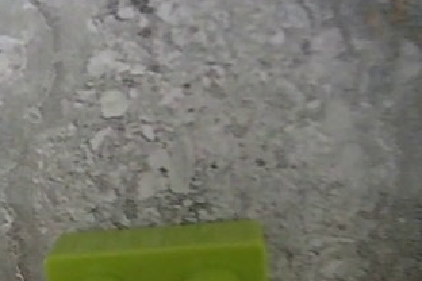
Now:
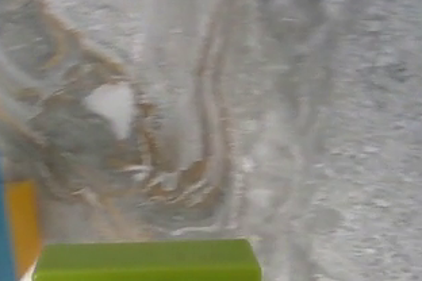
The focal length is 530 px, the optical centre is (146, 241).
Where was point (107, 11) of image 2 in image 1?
out of view
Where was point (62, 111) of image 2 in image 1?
out of view
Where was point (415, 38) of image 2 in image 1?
[228, 130]
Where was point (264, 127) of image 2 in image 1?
out of view
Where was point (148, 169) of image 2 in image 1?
out of view
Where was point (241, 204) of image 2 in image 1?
out of view
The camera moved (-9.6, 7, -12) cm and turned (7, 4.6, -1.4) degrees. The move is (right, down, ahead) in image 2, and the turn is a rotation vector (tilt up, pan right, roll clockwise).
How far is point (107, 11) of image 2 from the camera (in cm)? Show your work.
Same point in image 1: out of view, so can't triangulate
Depth ≈ 19.8 cm
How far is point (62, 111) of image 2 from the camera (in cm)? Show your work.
Same point in image 1: out of view, so can't triangulate
Depth ≈ 20.8 cm
